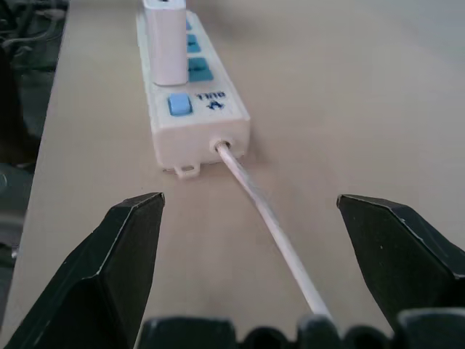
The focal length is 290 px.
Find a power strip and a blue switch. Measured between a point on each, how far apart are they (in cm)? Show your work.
Power strip: pixel (197, 114), depth ≈ 17.1 cm
Blue switch: pixel (179, 105), depth ≈ 17.0 cm
Offset across the image ≈ 1.2 cm
Depth offset = 17.1 - 17.0 = 0.1 cm
Total distance = √(offset across the image² + depth offset²) = √(1.2² + 0.1²) = 1.2 cm
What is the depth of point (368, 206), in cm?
8.4
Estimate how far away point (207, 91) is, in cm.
18.7
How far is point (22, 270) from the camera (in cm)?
14.8
